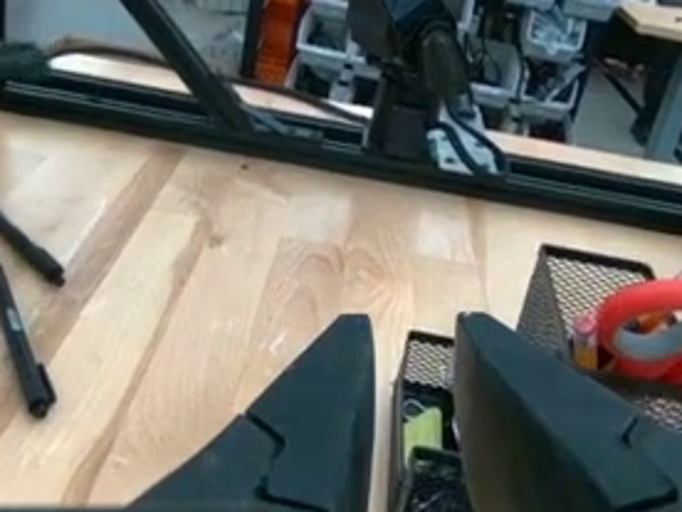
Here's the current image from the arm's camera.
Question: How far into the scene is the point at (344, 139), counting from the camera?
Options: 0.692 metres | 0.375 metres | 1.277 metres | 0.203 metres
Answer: 0.692 metres

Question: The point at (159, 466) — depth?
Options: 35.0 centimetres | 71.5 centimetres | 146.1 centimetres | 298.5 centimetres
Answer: 35.0 centimetres

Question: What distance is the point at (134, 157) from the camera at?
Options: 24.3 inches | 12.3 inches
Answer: 24.3 inches

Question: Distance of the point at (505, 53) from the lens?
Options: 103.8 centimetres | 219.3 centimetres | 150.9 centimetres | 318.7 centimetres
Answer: 219.3 centimetres

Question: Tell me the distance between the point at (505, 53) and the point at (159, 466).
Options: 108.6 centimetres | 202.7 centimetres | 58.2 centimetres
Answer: 202.7 centimetres

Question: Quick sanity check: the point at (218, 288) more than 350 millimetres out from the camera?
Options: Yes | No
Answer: Yes

